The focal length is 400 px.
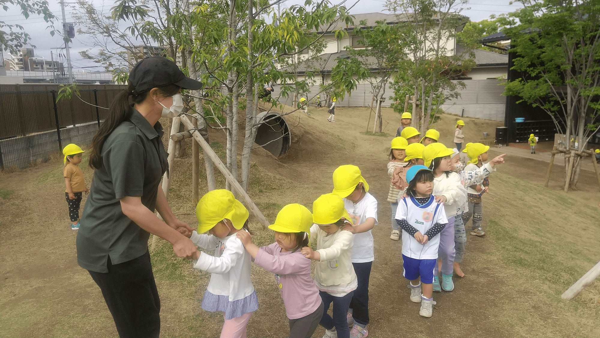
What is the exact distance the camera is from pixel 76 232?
20.5 feet

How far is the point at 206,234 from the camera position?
9.09ft

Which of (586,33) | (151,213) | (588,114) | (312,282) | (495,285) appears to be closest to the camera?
(151,213)

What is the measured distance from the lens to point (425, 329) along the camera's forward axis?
3660 mm

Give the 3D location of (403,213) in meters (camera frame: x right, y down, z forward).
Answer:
(0.95, 0.41, 3.69)

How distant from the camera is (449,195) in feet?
12.8

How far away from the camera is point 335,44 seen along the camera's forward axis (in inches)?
1366

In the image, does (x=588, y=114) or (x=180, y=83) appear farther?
(x=588, y=114)

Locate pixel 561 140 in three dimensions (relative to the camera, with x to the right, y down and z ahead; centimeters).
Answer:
(1007, -111, 1549)

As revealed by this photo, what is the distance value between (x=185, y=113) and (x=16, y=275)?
2788mm

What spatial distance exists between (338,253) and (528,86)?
52.6 ft

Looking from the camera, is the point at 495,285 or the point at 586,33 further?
the point at 586,33

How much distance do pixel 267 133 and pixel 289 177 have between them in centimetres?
339

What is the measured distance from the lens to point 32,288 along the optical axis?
14.6ft

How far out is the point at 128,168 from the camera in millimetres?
1928

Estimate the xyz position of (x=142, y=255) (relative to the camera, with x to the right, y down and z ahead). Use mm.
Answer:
(-856, 471, 2182)

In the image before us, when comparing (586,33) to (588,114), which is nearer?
(586,33)

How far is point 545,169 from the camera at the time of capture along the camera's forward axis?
14.5 metres

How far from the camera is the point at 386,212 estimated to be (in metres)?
7.09

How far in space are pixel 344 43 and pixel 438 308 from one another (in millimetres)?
32821

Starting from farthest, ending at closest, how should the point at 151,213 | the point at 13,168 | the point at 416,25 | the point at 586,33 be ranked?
1. the point at 416,25
2. the point at 586,33
3. the point at 13,168
4. the point at 151,213

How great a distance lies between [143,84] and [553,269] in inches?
210

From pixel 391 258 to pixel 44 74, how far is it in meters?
31.1
